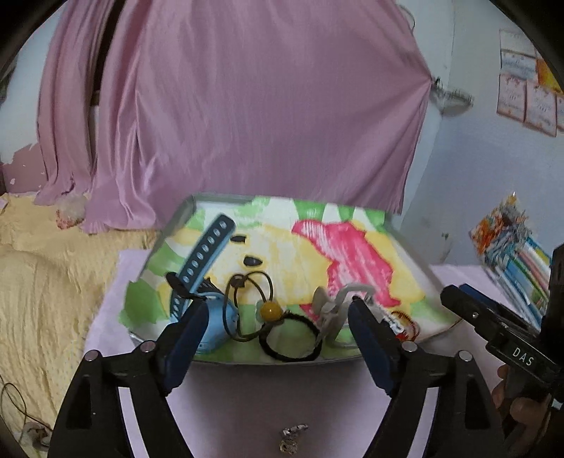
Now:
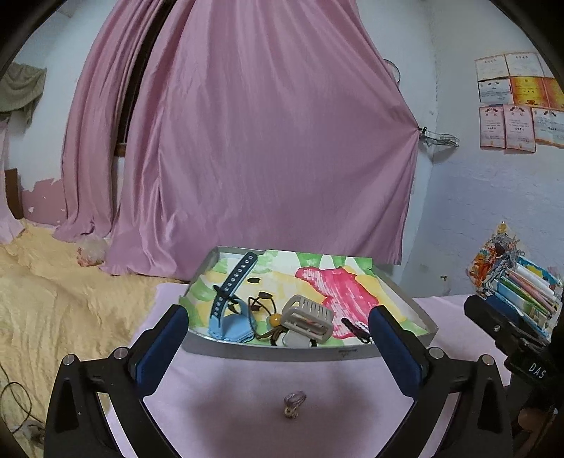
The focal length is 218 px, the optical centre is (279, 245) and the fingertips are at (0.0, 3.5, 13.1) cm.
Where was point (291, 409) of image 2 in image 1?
[288, 445]
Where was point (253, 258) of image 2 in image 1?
[228, 225]
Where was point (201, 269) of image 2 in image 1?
[168, 229]
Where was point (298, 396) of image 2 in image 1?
[297, 429]
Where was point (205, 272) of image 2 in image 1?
[174, 232]
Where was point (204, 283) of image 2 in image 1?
[172, 249]
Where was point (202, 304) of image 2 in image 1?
[164, 285]
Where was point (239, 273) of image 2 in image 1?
[210, 246]
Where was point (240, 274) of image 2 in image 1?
[212, 246]
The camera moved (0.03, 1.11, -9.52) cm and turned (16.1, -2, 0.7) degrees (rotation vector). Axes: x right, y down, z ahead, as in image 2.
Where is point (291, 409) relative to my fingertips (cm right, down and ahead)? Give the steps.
Same point in image 1: (288, 445)
Lens distortion: too large to triangulate
Depth by eye ~ 15.5 cm
Right of the camera ~ 1.1 cm
Down from the camera ~ 14.8 cm
Offset = (right, down, depth) - fingertips = (1.1, 14.8, 15.5) - (0.0, 3.5, 13.1) = (1.1, 11.3, 2.4) cm
Is that point where the fingertips would close? no
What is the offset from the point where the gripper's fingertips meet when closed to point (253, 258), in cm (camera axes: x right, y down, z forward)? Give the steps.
Same point in image 1: (228, 225)
Lens distortion: small
Without the rotation = (228, 225) rotated by (-16.1, 2, -0.7) degrees = (235, 287)
Shift in y = 287 - 258 = 29 px
Pixels from centre = 287 - 245 = 42 px
Depth = (focal length * move down - pixels from centre * move ahead) / shift = (218 * 1.11 - 42 * (-9.52)) / 29 = (241.98 - (-399.84)) / 29 = 641.82 / 29 = 22.1 cm
Right of the camera = (x - centre x) * depth / focal length = (253 - 279) * 22.1 / 218 = -2.6 cm
Down from the camera = (y - centre y) * depth / focal length = (258 - 245) * 22.1 / 218 = 1.3 cm
Offset = (right, down, depth) - fingertips = (-2.6, 1.3, 22.1) - (0.0, 3.5, 13.1) = (-2.6, -2.2, 9.0) cm
Is that point where the fingertips would close? no
